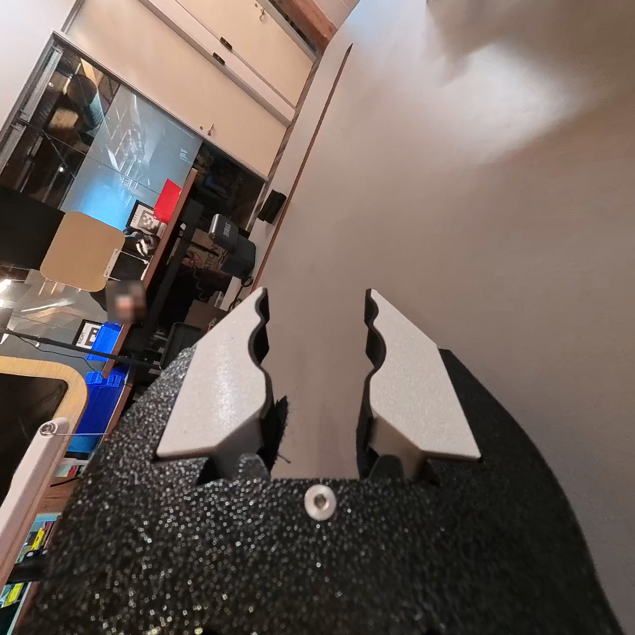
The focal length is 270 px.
**Question:** the depth at the spot at pixel column 337, row 250 in cm?
**Answer:** ~27.5 centimeters

**Question:** the depth at the bare white table located at column 446, row 240 in cm?
**Answer:** ~17.1 centimeters

**Question:** the depth at the tan chair located at column 82, row 250 in cm?
**Answer:** ~126.3 centimeters

**Question:** the depth at the spot at pixel column 572, row 41 in cm?
**Answer:** ~15.0 centimeters

**Question:** the depth at the spot at pixel column 532, row 310 in cm?
**Answer:** ~12.1 centimeters

**Question:** the depth at the spot at pixel column 113, row 423 in cm?
**Answer:** ~138.0 centimeters

